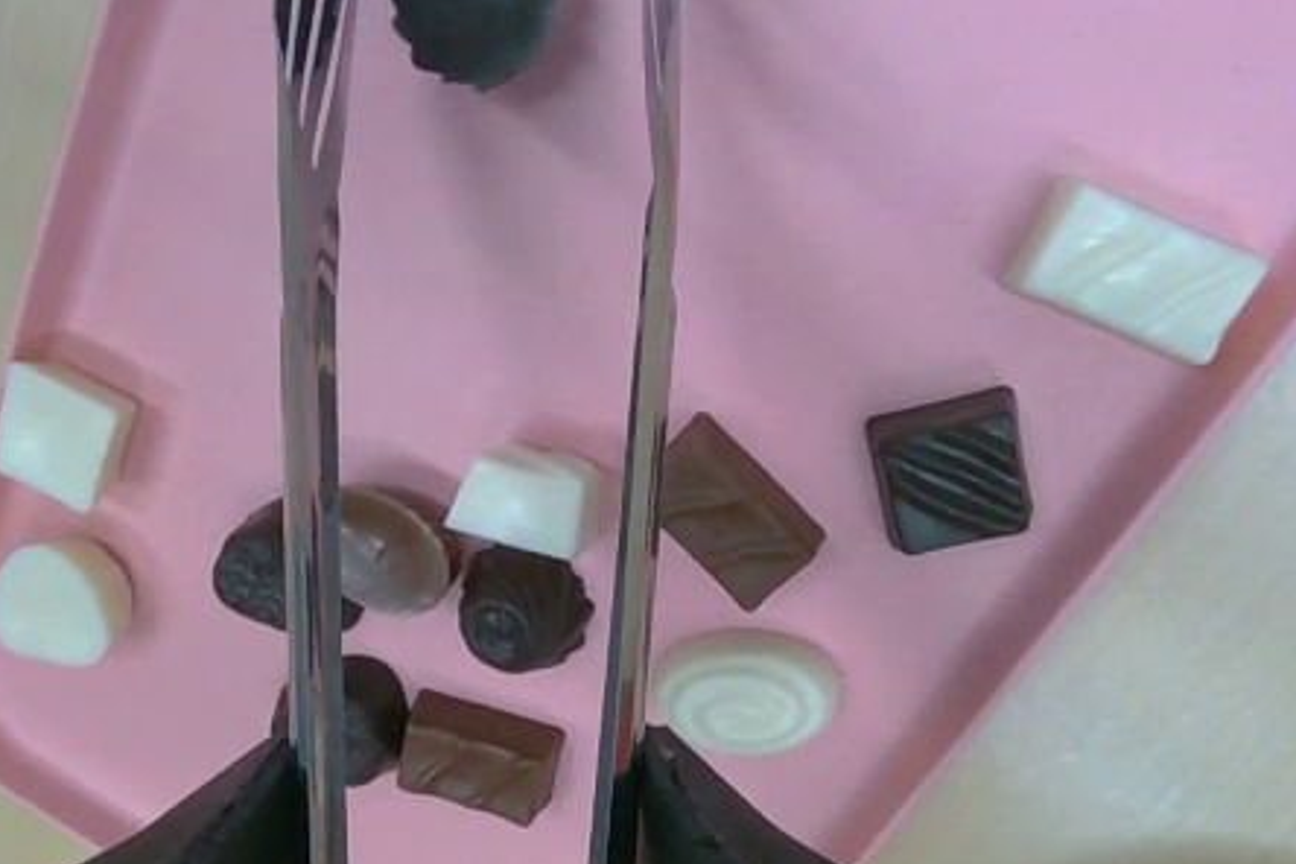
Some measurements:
From the pink tray @ (903, 59) to the dark chocolate @ (950, 459) it is 0.07 metres.
